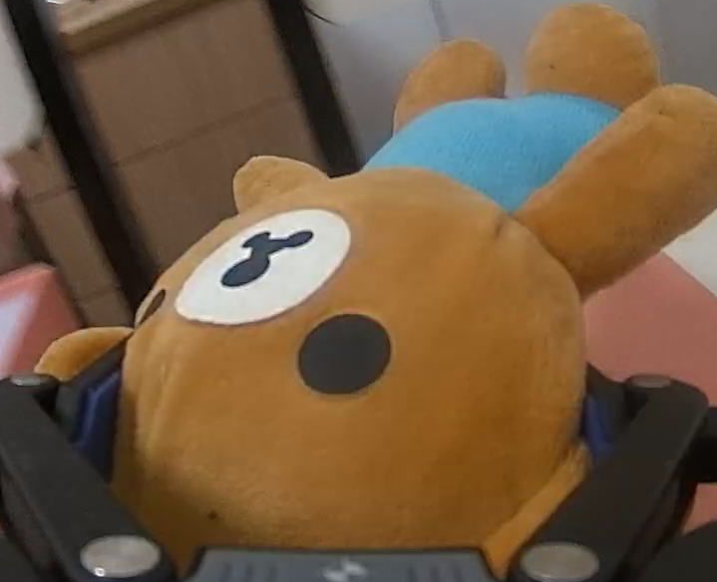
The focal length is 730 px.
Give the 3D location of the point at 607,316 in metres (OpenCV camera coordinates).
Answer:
(0.120, 0.015, 0.349)

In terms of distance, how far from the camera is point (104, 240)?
40.4 cm

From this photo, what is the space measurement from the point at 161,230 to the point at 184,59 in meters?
0.21

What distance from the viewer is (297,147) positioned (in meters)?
0.89

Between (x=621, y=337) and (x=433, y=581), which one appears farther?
(x=621, y=337)

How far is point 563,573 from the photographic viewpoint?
60 mm

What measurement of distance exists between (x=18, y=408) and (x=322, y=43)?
32.2 centimetres

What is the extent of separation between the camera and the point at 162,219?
886 mm

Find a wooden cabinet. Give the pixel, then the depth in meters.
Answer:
(159, 82), 0.811 meters

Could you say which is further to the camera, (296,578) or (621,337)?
(621,337)

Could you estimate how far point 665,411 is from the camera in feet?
0.28

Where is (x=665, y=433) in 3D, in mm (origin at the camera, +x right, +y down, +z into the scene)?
(36, 18, 81)

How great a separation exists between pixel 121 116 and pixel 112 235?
46.6 cm

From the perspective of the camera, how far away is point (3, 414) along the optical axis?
0.283 feet

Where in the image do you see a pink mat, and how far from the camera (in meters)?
(677, 322), 0.323 meters

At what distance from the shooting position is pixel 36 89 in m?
0.37

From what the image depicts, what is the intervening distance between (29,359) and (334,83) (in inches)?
8.22

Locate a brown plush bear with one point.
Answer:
(359,322)

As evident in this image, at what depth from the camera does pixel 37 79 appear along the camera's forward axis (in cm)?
36.5
